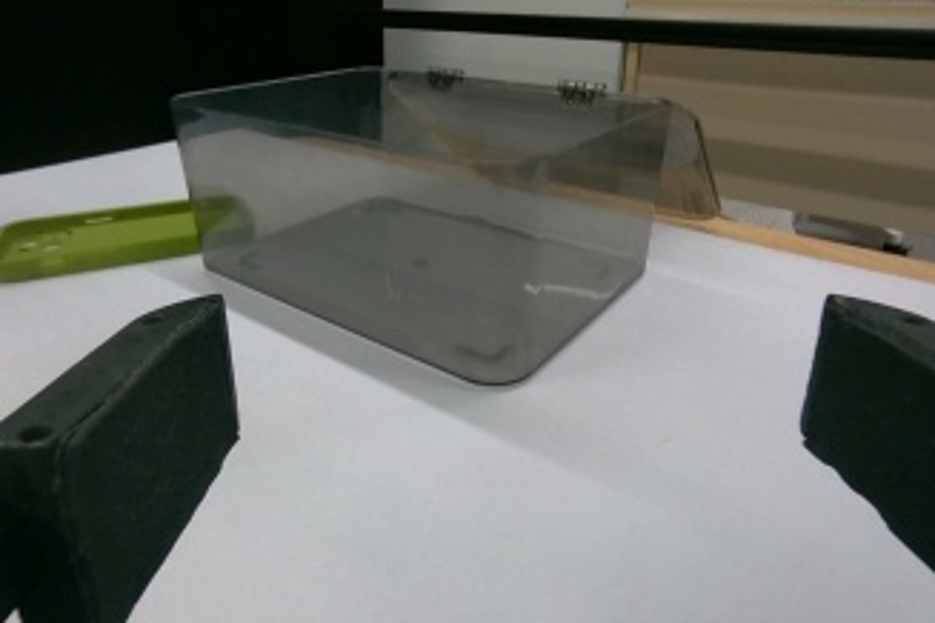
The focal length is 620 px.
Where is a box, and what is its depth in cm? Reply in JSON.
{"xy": [444, 195], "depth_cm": 23.6}
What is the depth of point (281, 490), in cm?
21.0
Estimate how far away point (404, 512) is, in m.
0.201
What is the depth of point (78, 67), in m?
0.990
